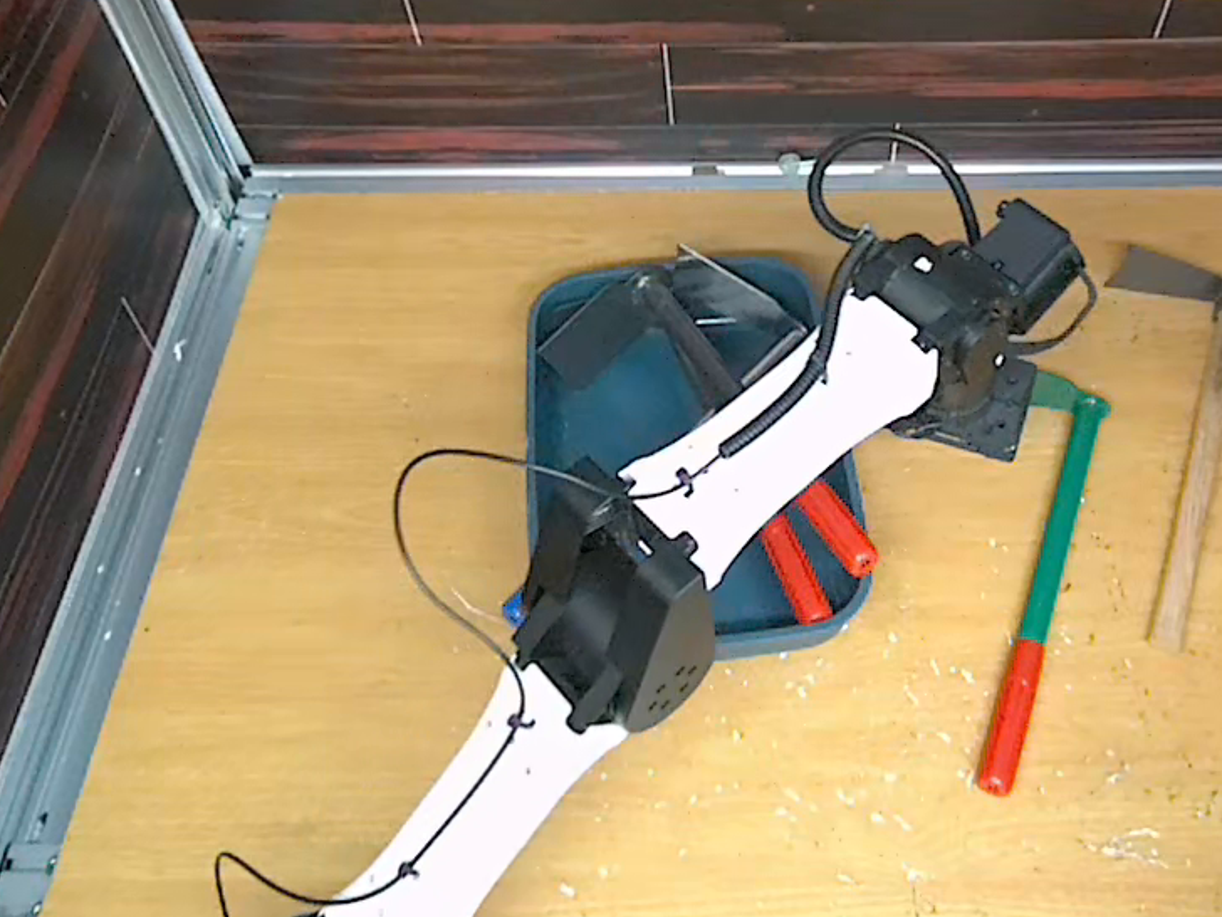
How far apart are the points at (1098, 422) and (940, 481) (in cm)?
14.5
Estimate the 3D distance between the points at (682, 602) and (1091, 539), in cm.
51.4
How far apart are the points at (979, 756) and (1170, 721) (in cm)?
14.4
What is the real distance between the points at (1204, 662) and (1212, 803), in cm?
10.3
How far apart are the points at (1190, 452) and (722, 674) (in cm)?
42.6
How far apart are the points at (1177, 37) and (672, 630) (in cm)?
80.8
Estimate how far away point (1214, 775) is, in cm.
86.5
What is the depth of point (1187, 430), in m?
1.040
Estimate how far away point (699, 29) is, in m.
1.124
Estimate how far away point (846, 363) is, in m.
0.657
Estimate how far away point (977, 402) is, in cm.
79.2
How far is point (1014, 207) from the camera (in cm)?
75.8
